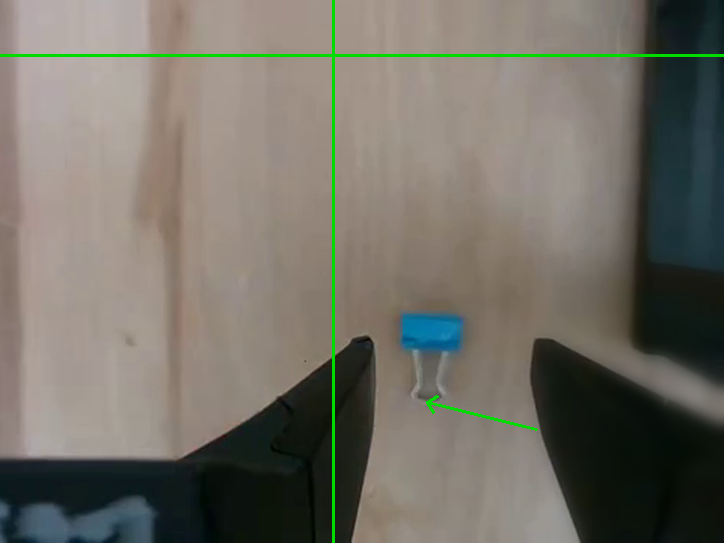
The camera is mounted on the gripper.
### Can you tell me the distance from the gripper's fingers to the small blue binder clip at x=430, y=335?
About 18 mm.

